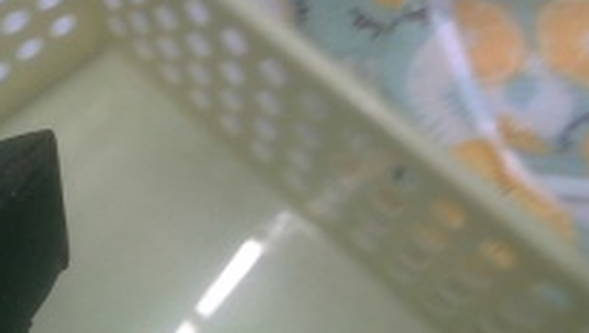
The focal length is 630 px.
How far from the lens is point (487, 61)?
0.263m

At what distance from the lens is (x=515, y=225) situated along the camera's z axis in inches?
5.79

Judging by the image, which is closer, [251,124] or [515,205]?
[515,205]

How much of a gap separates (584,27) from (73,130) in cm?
22.2

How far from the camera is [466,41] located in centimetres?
26.7

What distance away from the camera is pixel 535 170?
242mm

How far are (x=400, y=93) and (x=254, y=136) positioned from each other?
69 millimetres

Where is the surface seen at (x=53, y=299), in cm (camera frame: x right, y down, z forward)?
(-8.1, 4.5, 21.1)

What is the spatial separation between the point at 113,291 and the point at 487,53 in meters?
0.177

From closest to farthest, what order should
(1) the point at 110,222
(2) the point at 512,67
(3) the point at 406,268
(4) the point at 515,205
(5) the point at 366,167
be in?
(4) the point at 515,205
(5) the point at 366,167
(3) the point at 406,268
(1) the point at 110,222
(2) the point at 512,67

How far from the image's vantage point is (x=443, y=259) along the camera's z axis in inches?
6.96

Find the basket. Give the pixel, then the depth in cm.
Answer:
(139, 58), 23.7 cm

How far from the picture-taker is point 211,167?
0.234 metres

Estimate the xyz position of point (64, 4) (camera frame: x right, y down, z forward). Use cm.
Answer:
(-8.3, -5.9, 22.0)

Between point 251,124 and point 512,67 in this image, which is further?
point 512,67

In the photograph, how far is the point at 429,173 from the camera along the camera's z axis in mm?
154

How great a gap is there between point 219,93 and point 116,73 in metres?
0.062

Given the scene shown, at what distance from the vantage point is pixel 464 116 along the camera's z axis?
24.5cm
